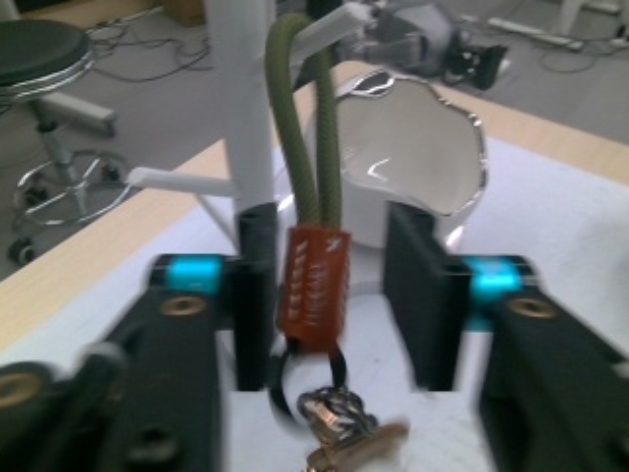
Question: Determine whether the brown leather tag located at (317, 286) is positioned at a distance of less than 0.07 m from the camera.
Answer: No

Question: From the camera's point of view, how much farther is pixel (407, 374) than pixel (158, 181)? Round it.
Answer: 0.08 m

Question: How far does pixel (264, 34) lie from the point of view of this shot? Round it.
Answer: 0.15 m

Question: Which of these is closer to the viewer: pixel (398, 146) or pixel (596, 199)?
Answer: Pixel (398, 146)

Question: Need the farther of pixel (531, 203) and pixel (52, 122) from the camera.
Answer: Pixel (52, 122)

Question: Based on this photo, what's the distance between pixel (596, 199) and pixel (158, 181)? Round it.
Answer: 0.41 m

